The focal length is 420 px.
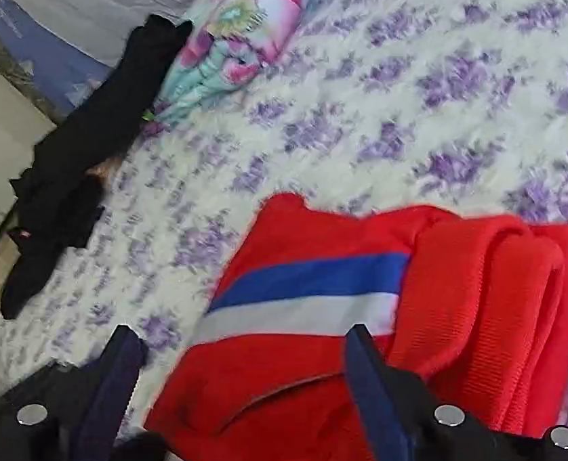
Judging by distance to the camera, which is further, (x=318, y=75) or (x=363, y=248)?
(x=318, y=75)

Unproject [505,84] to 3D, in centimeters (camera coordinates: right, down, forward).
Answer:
(15.6, -10.0, 24.8)

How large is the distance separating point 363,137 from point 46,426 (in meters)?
0.32

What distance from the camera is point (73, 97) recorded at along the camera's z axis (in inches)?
60.10

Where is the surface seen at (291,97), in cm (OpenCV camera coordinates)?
(1.0, -15.7, 47.5)

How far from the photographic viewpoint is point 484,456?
6.2cm

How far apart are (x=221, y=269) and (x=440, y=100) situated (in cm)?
23.0

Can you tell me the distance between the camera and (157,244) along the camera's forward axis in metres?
0.47

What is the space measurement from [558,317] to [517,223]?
3.9 centimetres

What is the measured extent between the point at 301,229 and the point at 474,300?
117 millimetres

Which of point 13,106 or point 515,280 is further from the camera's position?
point 13,106

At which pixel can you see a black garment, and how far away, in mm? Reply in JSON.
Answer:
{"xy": [92, 145], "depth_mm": 822}

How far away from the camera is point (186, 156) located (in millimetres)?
585

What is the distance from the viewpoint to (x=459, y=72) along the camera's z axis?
0.29 metres

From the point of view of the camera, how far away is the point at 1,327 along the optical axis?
80.4cm

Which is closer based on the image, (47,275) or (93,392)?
(93,392)

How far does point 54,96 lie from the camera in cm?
158.4

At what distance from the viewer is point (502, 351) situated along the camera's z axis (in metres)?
0.11
